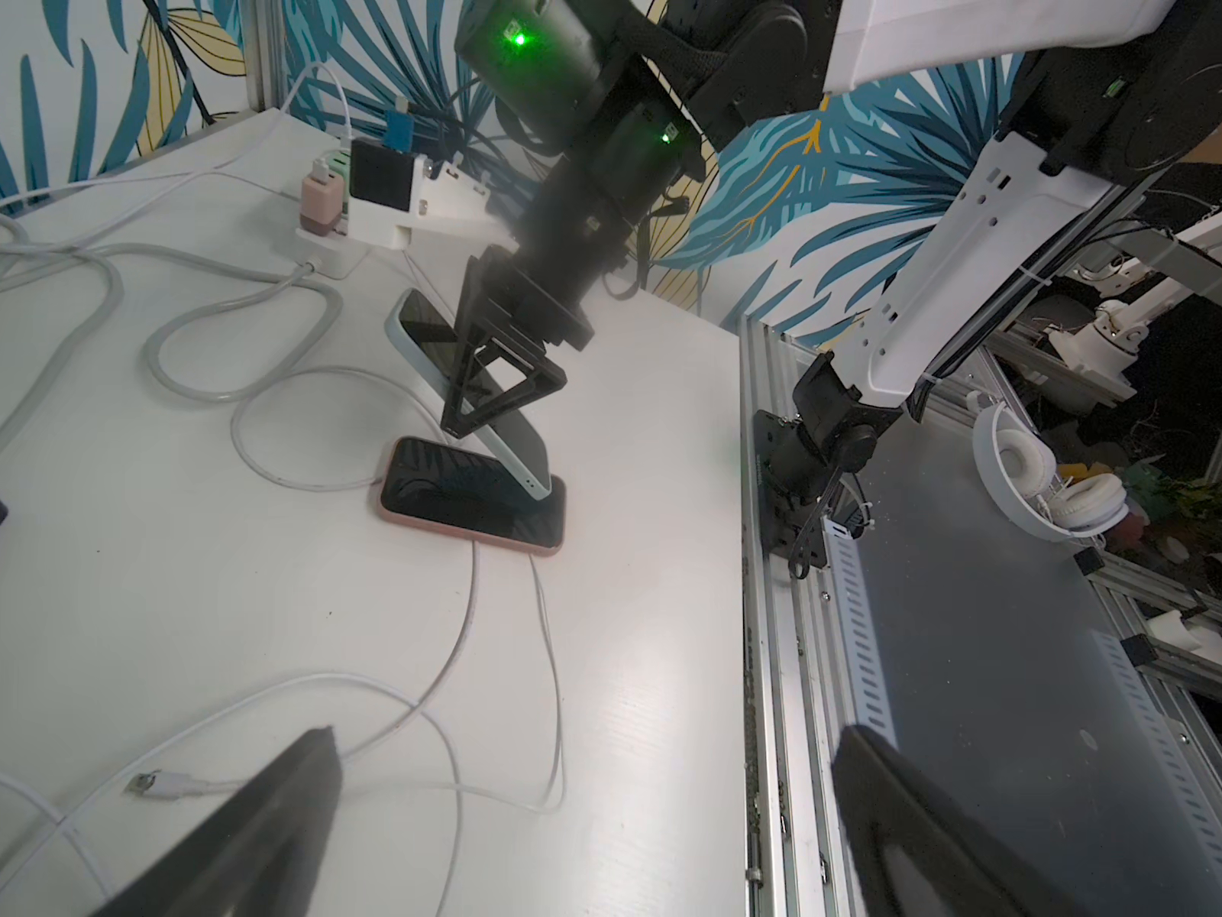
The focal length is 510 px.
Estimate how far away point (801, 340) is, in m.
0.828
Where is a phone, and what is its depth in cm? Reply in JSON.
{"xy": [450, 491], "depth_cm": 41.4}
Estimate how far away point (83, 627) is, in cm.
29.2
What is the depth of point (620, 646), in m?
0.401
